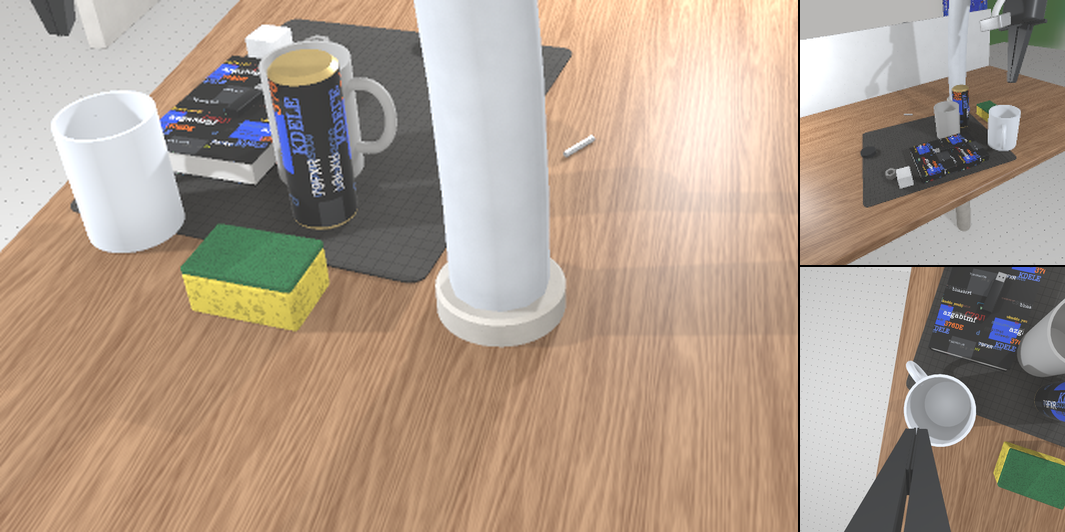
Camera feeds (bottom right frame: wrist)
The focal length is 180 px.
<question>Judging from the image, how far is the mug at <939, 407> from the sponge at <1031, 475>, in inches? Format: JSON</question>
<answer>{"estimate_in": 6.3}</answer>
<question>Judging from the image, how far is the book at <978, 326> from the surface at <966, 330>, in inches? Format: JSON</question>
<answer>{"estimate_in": 0.7}</answer>
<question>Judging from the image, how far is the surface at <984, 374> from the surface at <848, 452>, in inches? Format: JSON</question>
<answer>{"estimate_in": 52.3}</answer>
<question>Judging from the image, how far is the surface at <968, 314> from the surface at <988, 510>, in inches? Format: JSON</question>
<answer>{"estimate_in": 12.1}</answer>
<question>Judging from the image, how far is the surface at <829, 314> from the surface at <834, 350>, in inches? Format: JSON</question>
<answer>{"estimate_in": 10.0}</answer>
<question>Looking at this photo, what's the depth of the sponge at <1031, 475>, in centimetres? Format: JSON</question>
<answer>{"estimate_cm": 24.4}</answer>
